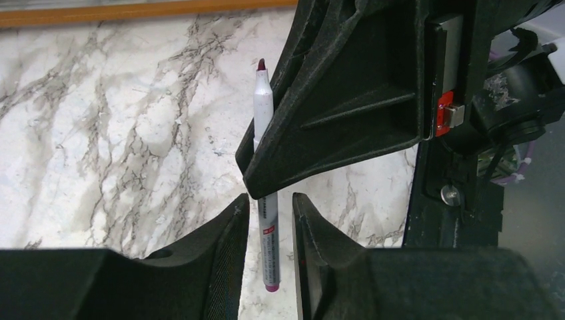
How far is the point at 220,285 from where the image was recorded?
0.070 metres

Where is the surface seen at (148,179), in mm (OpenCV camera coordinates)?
(-156, 18, 329)

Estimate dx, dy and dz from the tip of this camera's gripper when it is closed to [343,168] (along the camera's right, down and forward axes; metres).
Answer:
(0.082, -0.013, 0.223)

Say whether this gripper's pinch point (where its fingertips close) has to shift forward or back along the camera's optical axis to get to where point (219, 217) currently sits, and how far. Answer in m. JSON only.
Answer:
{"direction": "back", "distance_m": 0.043}

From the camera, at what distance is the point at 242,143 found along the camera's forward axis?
13.6 cm

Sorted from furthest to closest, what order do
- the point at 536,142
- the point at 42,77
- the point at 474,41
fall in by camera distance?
the point at 536,142 > the point at 42,77 > the point at 474,41

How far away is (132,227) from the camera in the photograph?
12.17 inches

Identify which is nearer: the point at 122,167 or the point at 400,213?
the point at 122,167

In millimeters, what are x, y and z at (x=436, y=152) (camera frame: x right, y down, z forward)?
(208, -16, 395)

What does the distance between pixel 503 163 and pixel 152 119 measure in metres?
0.480

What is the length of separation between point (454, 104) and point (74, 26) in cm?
46.8

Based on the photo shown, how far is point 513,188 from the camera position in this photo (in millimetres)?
398

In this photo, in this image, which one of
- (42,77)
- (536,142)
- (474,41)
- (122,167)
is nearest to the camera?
(474,41)

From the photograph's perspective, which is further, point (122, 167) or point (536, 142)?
point (536, 142)

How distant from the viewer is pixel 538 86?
0.903ft

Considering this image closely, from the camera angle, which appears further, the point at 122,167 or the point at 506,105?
the point at 122,167

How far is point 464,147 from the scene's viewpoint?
0.376 meters

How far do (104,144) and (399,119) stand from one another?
1.092ft

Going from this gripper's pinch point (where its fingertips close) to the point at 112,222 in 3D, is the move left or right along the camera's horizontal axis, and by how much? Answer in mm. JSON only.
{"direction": "left", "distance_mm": 178}

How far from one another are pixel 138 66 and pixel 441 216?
44.0cm

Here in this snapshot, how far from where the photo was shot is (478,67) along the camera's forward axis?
109mm

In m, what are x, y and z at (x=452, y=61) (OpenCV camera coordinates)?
(0.063, -0.038, 0.107)

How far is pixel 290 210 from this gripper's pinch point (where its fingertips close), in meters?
0.197

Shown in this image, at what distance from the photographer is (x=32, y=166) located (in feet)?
1.030

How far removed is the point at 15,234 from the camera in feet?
0.949

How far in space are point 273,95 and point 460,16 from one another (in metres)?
0.074

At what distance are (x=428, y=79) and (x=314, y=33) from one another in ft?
0.161
